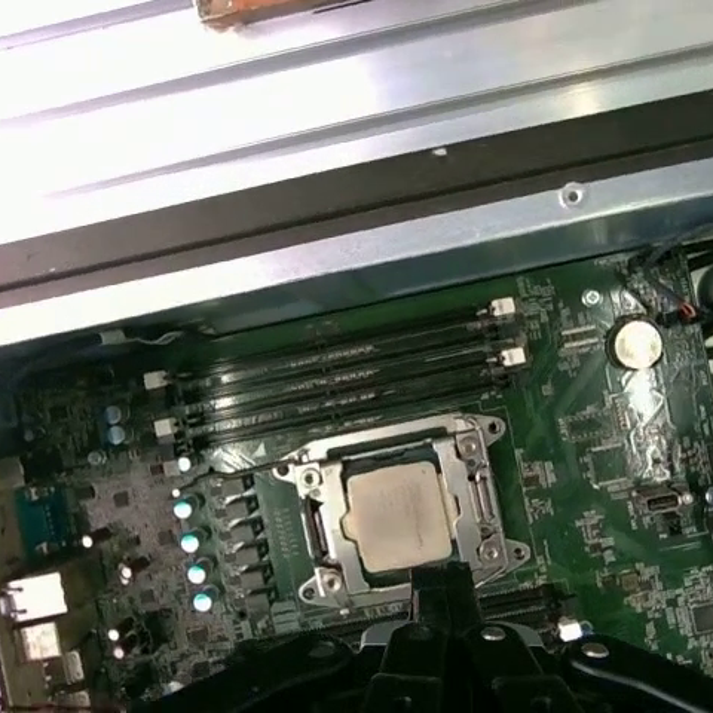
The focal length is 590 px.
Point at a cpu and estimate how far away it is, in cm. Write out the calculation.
Pixel: (398, 514)
Endpoints: (386, 466), (405, 570)
Apparent size = √((405 − 386)² + (570 − 466)²) = 106 px
Actual size ≈ 4.5 cm
Distance = focal length × actual size / apparent size = 590 × 4.5 / 106 = 25.0 cm
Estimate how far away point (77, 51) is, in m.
0.281
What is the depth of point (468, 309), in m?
0.253
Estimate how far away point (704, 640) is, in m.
0.254
